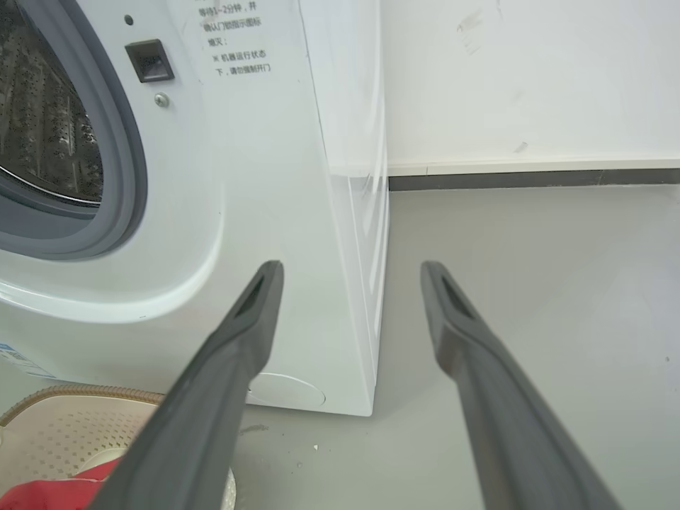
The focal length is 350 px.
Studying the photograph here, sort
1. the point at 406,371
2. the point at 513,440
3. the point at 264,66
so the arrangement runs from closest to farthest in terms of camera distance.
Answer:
the point at 513,440 → the point at 264,66 → the point at 406,371

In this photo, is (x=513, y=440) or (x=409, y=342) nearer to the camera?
(x=513, y=440)

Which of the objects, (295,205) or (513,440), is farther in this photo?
(295,205)

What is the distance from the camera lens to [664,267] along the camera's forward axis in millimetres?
633

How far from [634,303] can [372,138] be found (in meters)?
0.543

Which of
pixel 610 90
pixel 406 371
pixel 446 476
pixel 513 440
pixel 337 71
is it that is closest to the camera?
pixel 513 440

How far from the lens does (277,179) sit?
228mm

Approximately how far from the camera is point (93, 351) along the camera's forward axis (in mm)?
470

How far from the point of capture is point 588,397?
0.492 m

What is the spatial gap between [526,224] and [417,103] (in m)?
0.365

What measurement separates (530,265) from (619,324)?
0.175 meters

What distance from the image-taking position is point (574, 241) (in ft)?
2.333

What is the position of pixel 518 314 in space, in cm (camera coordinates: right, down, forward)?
(31.3, 10.5, 60.8)

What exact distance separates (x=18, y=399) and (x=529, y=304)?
0.934 metres

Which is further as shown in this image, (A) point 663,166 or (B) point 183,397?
(A) point 663,166

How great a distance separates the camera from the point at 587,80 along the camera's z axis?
0.671m

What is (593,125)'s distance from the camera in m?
0.727

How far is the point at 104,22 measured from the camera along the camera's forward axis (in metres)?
0.194

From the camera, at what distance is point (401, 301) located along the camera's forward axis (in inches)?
26.12

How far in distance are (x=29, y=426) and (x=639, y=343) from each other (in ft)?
2.919

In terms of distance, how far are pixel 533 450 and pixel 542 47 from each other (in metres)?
0.814

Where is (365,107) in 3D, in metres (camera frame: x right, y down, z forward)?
(0.028, -0.166, 0.388)

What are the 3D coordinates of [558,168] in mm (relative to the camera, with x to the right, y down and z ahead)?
(507, -203, 793)
